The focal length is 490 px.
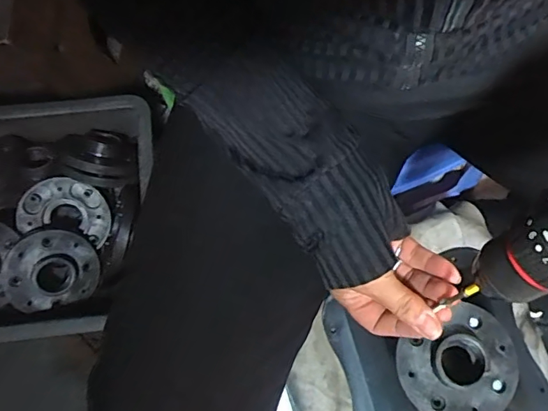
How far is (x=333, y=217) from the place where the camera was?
0.327 metres

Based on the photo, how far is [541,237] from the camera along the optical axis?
23.1cm

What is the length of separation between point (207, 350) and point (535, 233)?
225 mm

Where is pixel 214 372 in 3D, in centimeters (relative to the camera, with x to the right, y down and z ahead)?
(-4.2, 11.8, 34.6)

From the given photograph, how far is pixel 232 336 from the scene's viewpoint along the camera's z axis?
0.354 metres

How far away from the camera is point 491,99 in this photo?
1.256 feet

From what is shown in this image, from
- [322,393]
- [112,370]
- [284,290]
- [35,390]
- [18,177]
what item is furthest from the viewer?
[35,390]

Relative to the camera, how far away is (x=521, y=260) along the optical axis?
24.4 cm

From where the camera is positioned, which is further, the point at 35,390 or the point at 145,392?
the point at 35,390

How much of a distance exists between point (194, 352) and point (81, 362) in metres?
0.499

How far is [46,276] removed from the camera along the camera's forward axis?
56.4 centimetres

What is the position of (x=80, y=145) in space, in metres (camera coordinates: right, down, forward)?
(-0.222, -0.068, 0.566)

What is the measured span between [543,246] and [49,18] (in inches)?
22.32

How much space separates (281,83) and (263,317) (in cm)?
17.1

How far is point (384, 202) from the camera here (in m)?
0.351

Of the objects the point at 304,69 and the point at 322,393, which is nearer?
the point at 304,69

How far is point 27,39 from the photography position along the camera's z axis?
53.4cm

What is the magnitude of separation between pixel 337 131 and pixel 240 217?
0.094 meters

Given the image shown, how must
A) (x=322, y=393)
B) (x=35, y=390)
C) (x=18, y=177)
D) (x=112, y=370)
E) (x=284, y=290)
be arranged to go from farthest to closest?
(x=35, y=390) > (x=18, y=177) > (x=322, y=393) > (x=284, y=290) > (x=112, y=370)

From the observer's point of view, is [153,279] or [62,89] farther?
[62,89]

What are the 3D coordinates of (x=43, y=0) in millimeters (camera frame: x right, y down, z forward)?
(-263, -234, 566)

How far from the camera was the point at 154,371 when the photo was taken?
33.2 centimetres

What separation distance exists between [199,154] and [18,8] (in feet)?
1.040
